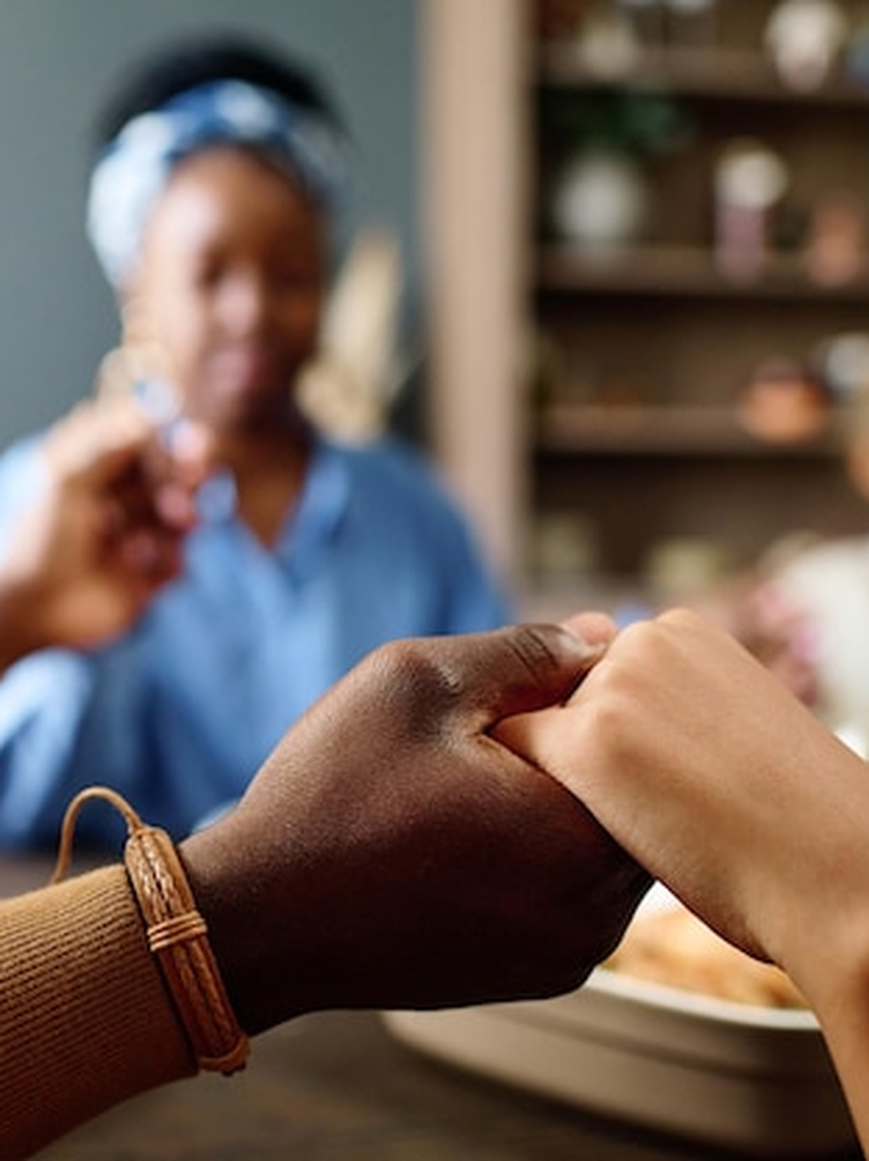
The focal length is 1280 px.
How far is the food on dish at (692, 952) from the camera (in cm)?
58.8
